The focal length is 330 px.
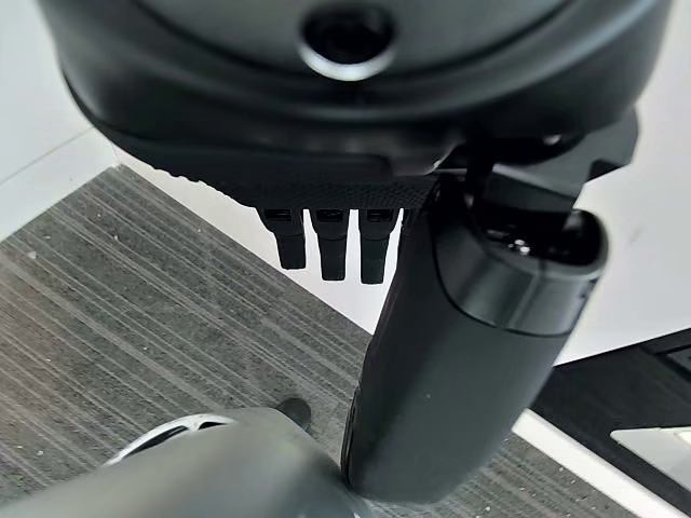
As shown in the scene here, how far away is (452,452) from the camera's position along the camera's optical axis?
7.4cm

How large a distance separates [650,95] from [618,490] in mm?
683

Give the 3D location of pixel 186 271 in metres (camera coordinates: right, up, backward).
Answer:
(-0.322, -0.002, -0.602)

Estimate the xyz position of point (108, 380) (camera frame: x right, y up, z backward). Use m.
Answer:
(-0.390, -0.171, -0.503)

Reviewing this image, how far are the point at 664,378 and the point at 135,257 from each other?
0.773 m

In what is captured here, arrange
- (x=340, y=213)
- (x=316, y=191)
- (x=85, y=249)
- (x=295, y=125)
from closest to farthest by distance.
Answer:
1. (x=295, y=125)
2. (x=316, y=191)
3. (x=340, y=213)
4. (x=85, y=249)

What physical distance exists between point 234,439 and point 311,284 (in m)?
0.533

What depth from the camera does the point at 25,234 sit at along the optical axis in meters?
0.551

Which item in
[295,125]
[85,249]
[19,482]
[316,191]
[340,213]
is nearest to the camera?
[295,125]

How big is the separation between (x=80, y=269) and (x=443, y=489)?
2.260ft

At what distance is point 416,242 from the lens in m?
0.062

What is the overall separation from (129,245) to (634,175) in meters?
0.710

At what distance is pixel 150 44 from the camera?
43mm

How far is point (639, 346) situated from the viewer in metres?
0.318

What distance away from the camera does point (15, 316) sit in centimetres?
50.1

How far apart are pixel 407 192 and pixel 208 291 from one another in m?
0.597

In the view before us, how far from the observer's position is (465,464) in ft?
0.247

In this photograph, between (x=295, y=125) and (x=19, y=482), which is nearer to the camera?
(x=295, y=125)

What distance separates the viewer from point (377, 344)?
76 mm

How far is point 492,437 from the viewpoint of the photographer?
7.0 cm

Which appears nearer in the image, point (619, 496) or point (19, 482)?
point (19, 482)

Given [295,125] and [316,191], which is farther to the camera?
[316,191]

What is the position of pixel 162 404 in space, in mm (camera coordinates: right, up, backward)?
(-310, -210, -510)
